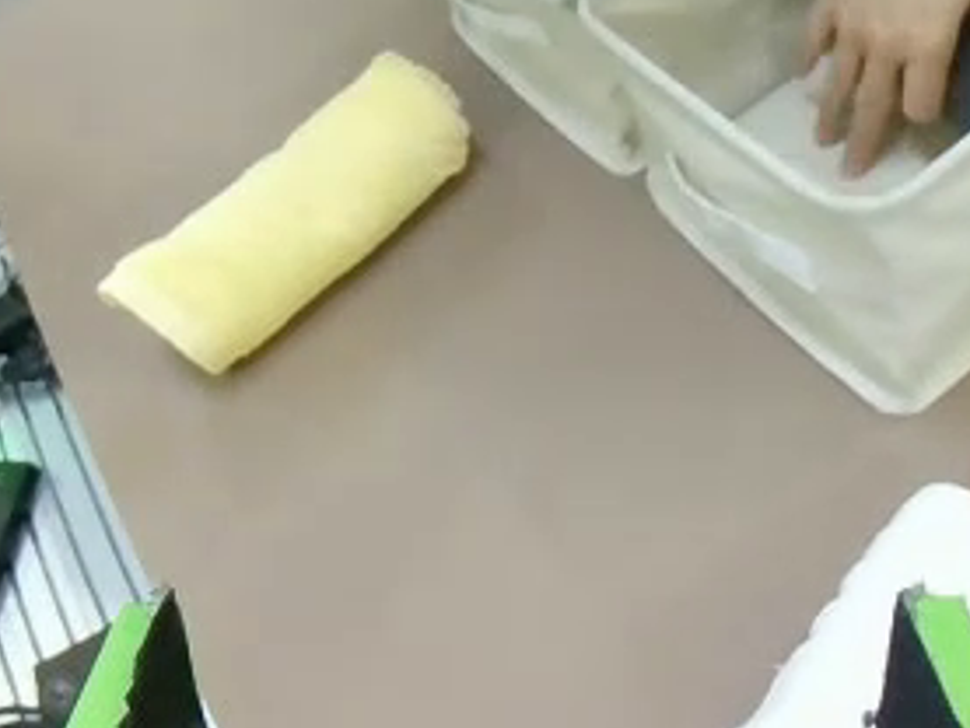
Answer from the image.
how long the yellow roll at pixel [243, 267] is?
Roughly 0.217 m.
